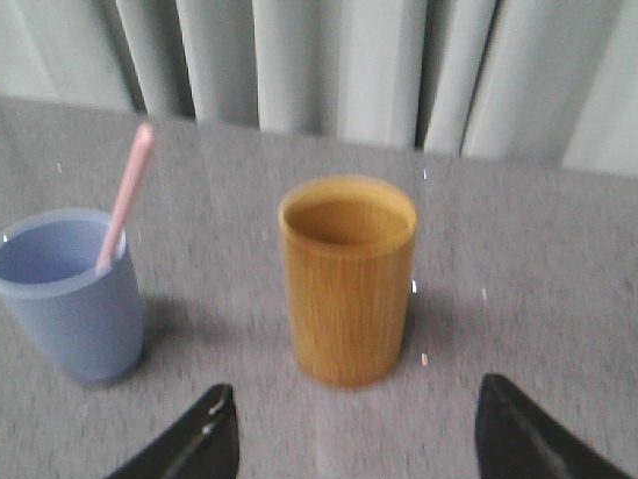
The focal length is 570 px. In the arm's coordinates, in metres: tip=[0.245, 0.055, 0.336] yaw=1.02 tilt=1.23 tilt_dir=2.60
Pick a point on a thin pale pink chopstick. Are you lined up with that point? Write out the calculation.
Thin pale pink chopstick: pixel (143, 144)
Where the gripper would land if lowered vertically: below the picture
Offset right in the picture ≈ -0.107 m
Offset up in the picture ≈ 0.184 m
Picture right, in the arm's axes = (cos(yaw), sin(yaw)) = (cos(1.02), sin(1.02)) = (0.523, 0.852)
Picture up, in the arm's axes = (-sin(yaw), cos(yaw)) = (-0.852, 0.523)
Move = offset right × picture right + offset up × picture up = -0.107 × (0.523, 0.852) + 0.184 × (-0.852, 0.523) = (-0.213, 0.005) m
Goal = tip + move = (0.245, 0.055) + (-0.213, 0.005) = (0.032, 0.060) m
Length of the move = √((-0.213)² + 0.005²) = 0.213 m
Lined up (within 0.02 m)? 0.213 ≥ 0.02, so no
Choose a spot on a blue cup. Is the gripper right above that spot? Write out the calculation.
Blue cup: pixel (78, 314)
Where the gripper would land if lowered vertically: below the picture
Offset right in the picture ≈ -0.168 m
Offset up in the picture ≈ 0.166 m
Picture right, in the arm's axes = (cos(yaw), sin(yaw)) = (cos(1.02), sin(1.02)) = (0.523, 0.852)
Picture up, in the arm's axes = (-sin(yaw), cos(yaw)) = (-0.852, 0.523)
Move = offset right × picture right + offset up × picture up = -0.168 × (0.523, 0.852) + 0.166 × (-0.852, 0.523) = (-0.229, -0.056) m
Goal = tip + move = (0.245, 0.055) + (-0.229, -0.056) = (0.016, -0.001) m
Length of the move = √((-0.229)² + (-0.056)²) = 0.236 m
Lined up (within 0.02 m)? 0.236 ≥ 0.02, so no
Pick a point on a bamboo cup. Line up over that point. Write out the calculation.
Bamboo cup: pixel (348, 226)
Where the gripper would land if lowered vertically: below the picture
Offset right in the picture ≈ -0.013 m
Offset up in the picture ≈ 0.233 m
Picture right, in the arm's axes = (cos(yaw), sin(yaw)) = (cos(1.02), sin(1.02)) = (0.523, 0.852)
Picture up, in the arm's axes = (-sin(yaw), cos(yaw)) = (-0.852, 0.523)
Move = offset right × picture right + offset up × picture up = -0.013 × (0.523, 0.852) + 0.233 × (-0.852, 0.523) = (-0.205, 0.111) m
Goal = tip + move = (0.245, 0.055) + (-0.205, 0.111) = (0.040, 0.166) m
Length of the move = √((-0.205)² + 0.111²) = 0.233 m
Lined up before the move (within 0.02 m)? 0.233 ≥ 0.02, so no
